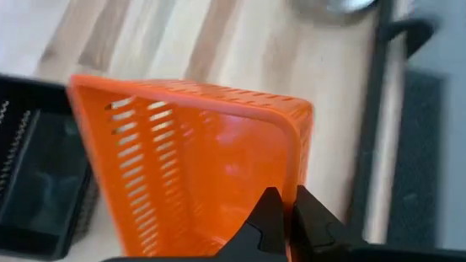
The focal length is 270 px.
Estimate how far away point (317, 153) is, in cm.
35.0
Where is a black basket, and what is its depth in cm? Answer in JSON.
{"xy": [27, 190], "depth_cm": 29.4}
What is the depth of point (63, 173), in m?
0.302
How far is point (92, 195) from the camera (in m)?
0.298
